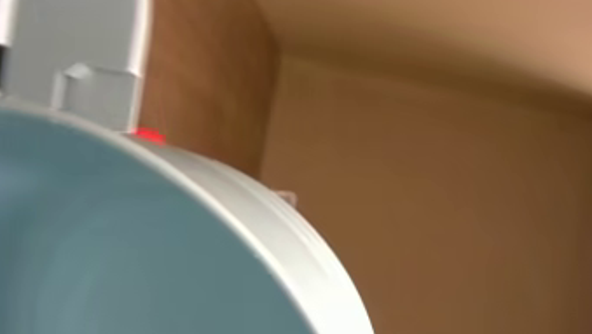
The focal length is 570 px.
<question>Do you think the bowl seen at (51, 331) or the spot at pixel (488, 142) is closer to the camera?</question>
<answer>bowl seen at (51, 331)</answer>
<question>closest to cam between the spot at pixel (519, 256) and the spot at pixel (110, 226)?</question>
<answer>spot at pixel (110, 226)</answer>
<question>Which one's further back, the spot at pixel (367, 217) or the spot at pixel (68, 39)?</question>
<answer>spot at pixel (367, 217)</answer>
<question>which one is more distant the spot at pixel (196, 69) or the spot at pixel (75, 175)</question>
<answer>spot at pixel (196, 69)</answer>
<question>Checking: how far is the spot at pixel (75, 175) from the spot at pixel (519, 256)? Use centimeters.</question>
<answer>104.6</answer>
<question>How far does the spot at pixel (367, 217) sit from the bowl seen at (51, 331)? Use centimeters.</question>
<answer>95.8</answer>
<question>Straight-line distance, the spot at pixel (196, 69) to the spot at pixel (68, 39)? Use centimeters.</question>
<answer>41.8</answer>
